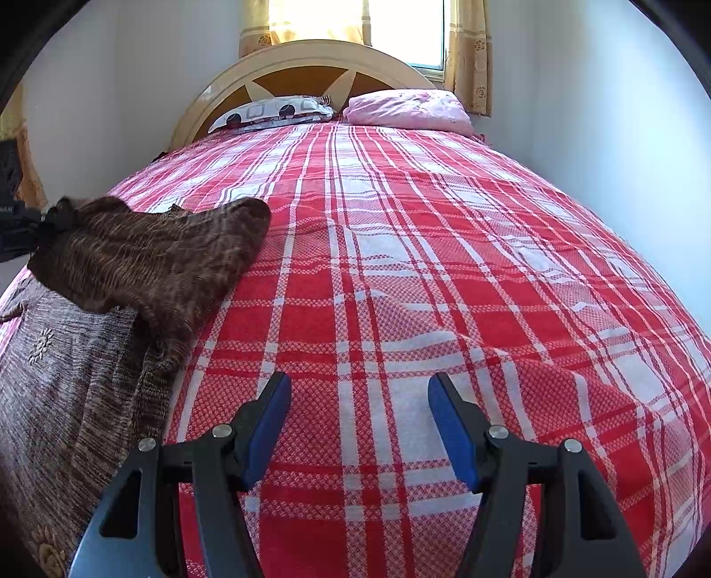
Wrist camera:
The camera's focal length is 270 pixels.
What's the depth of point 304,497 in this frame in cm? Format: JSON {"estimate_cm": 8.4}
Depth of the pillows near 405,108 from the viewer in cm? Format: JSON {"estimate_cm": 92.2}
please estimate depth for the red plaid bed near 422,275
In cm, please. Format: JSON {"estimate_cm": 19.8}
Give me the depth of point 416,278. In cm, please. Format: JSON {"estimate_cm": 19.5}
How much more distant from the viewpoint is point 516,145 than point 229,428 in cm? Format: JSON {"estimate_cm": 128.2}
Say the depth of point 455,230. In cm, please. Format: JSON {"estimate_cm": 26.6}
